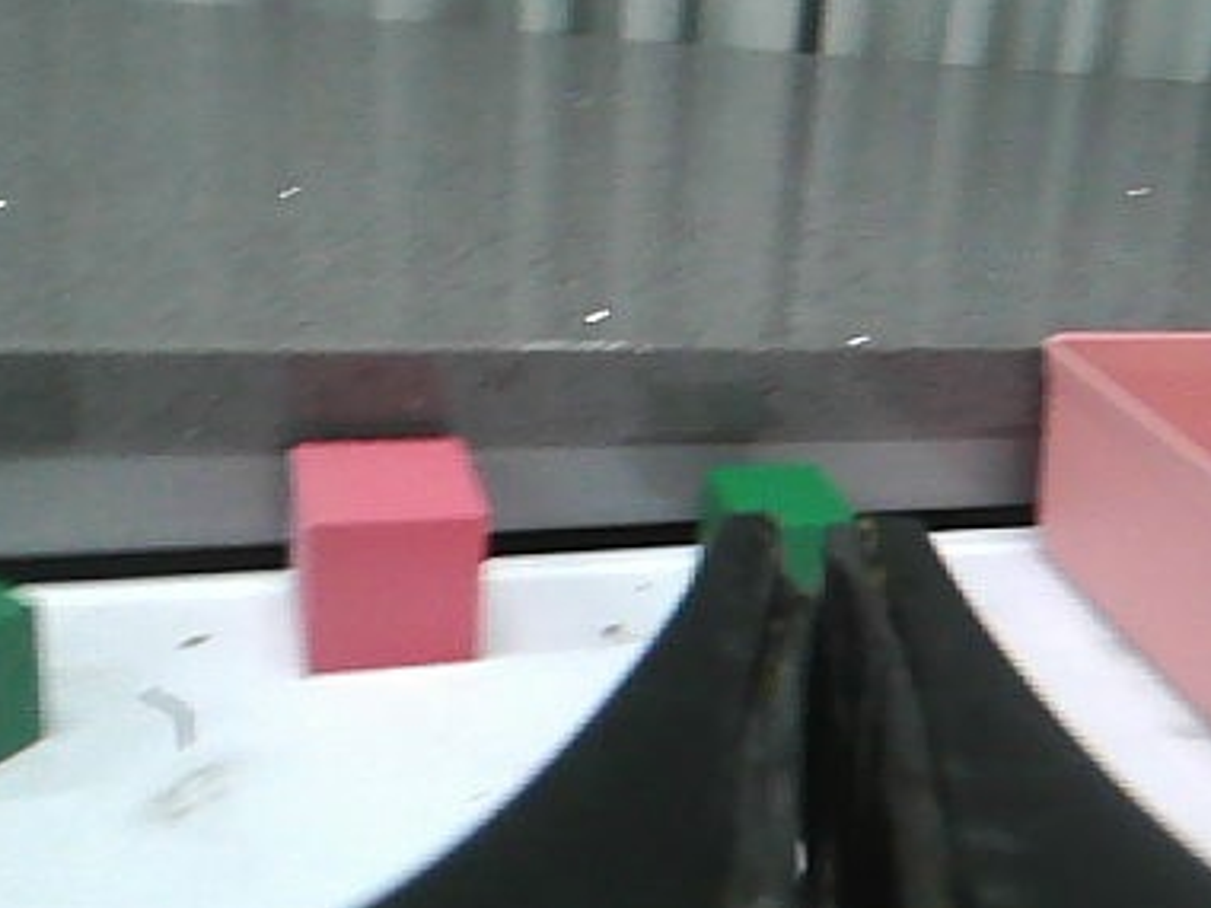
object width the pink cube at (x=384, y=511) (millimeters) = 61
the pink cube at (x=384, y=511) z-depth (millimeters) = 535
